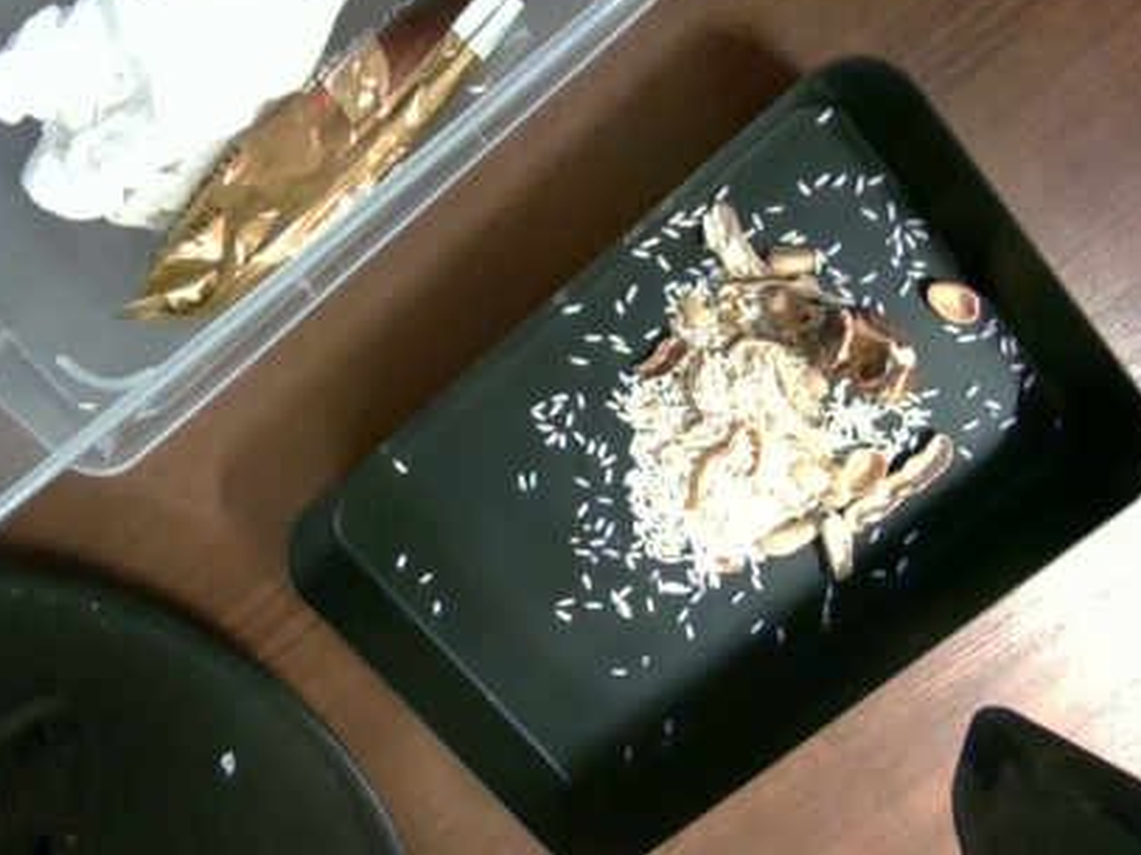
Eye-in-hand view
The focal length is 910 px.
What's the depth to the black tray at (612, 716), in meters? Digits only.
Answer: 0.382
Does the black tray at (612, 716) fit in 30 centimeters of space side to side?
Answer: yep
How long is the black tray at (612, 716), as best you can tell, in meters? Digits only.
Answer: 0.280
